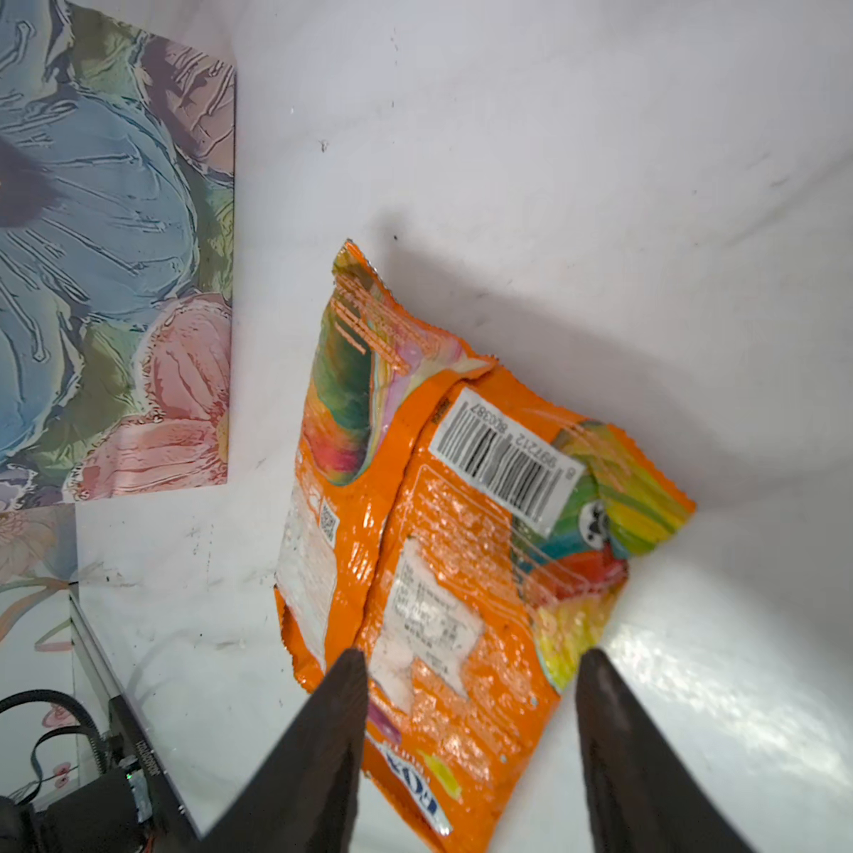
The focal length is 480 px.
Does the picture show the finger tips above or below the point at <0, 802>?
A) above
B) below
A
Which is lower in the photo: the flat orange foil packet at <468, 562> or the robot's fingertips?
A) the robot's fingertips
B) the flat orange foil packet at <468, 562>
A
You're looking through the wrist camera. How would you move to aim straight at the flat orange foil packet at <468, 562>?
Right 0.002 meters, up 0.005 meters.
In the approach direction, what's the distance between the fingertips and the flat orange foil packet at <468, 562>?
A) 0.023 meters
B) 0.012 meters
A
